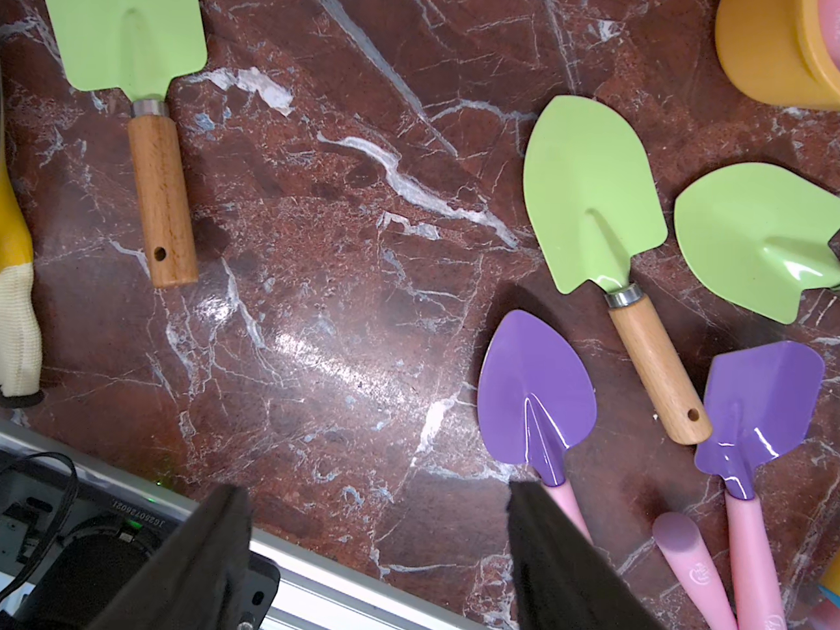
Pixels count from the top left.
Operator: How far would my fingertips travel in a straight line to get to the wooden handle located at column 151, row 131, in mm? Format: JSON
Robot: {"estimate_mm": 196}
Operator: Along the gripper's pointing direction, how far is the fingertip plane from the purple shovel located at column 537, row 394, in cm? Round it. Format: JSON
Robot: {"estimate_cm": 14}
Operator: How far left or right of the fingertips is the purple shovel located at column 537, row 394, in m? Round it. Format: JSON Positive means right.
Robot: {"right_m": 0.10}
